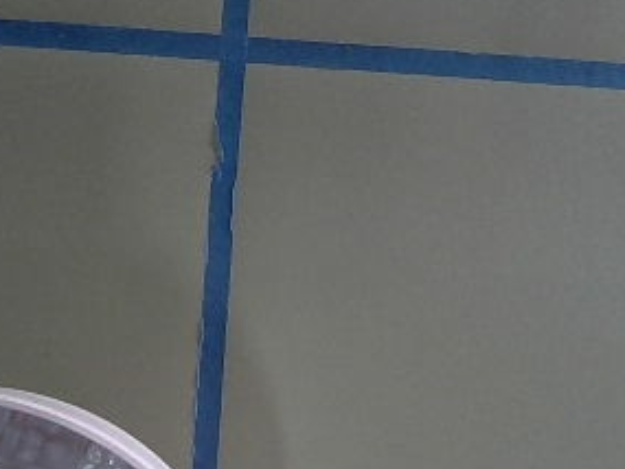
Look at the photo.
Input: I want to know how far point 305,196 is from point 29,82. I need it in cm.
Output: 11.5 cm
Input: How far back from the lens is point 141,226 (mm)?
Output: 395 mm
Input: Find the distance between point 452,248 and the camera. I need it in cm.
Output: 39.8 cm
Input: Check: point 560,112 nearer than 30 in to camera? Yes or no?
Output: yes
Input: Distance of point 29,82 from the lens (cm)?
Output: 39.0 cm
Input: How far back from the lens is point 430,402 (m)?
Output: 0.402 m
